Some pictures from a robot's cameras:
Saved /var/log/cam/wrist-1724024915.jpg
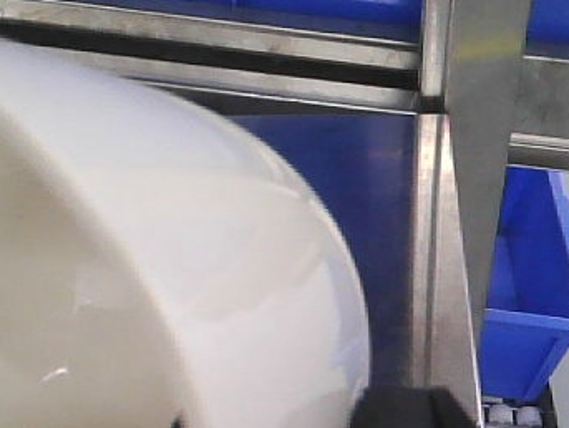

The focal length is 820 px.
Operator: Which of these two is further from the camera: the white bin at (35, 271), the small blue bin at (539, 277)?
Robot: small blue bin
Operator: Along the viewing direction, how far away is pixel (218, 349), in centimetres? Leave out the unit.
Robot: 8.0
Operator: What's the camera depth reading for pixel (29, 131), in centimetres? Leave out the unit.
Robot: 8.2
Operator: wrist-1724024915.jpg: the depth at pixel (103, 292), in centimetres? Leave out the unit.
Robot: 16.2
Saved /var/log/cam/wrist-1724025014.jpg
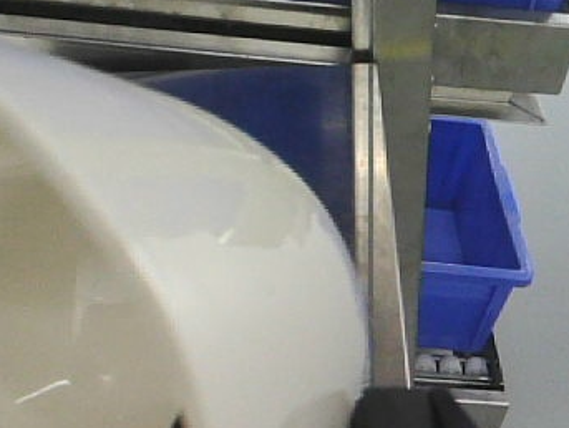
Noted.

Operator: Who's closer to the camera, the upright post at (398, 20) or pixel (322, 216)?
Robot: pixel (322, 216)
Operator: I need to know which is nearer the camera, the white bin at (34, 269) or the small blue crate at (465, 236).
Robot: white bin
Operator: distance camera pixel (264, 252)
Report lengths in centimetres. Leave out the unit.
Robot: 10.1
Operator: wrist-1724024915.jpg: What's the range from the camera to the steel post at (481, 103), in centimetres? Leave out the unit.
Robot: 52.8
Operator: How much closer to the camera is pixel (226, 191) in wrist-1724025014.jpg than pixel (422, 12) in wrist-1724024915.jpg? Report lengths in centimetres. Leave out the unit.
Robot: 40.6
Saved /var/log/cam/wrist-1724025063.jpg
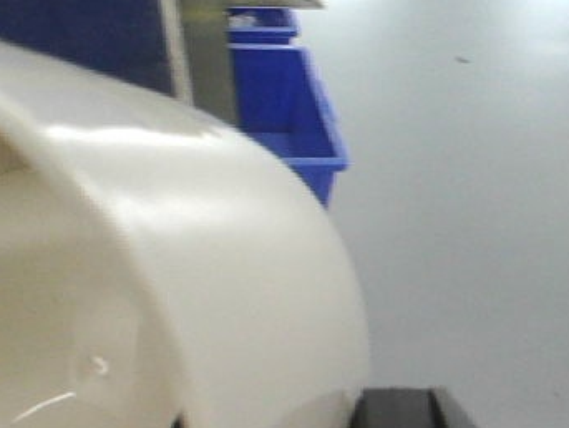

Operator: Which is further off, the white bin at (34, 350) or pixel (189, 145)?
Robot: white bin at (34, 350)
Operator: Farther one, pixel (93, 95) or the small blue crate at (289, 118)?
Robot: small blue crate at (289, 118)
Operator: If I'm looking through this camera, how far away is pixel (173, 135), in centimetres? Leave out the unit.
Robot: 10.9
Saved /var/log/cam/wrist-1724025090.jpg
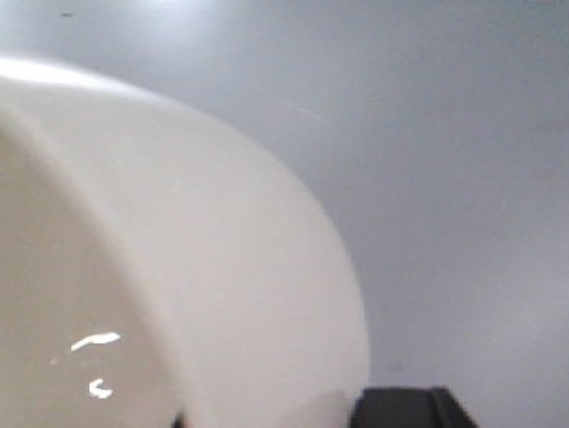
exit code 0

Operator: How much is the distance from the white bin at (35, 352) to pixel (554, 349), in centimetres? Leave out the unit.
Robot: 128.3
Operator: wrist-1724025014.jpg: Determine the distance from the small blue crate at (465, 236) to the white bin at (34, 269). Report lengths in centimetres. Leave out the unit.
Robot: 109.3
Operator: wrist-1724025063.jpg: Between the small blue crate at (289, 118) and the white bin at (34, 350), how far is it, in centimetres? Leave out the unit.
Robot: 132.3
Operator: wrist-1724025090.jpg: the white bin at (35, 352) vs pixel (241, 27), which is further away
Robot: pixel (241, 27)
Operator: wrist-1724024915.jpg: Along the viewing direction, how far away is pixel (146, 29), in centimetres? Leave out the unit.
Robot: 57.1
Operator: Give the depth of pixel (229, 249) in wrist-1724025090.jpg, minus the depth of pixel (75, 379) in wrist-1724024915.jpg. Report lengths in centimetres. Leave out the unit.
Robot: -4.8
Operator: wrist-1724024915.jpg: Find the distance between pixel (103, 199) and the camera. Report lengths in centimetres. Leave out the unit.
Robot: 8.1
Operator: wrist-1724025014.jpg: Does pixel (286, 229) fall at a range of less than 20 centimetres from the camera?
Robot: yep
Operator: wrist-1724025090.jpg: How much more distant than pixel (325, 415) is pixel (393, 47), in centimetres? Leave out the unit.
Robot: 187.9
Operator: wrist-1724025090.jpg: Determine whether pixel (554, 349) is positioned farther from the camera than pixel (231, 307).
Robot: yep
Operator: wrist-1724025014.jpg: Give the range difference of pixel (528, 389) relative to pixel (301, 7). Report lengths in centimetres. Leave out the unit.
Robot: 63.1
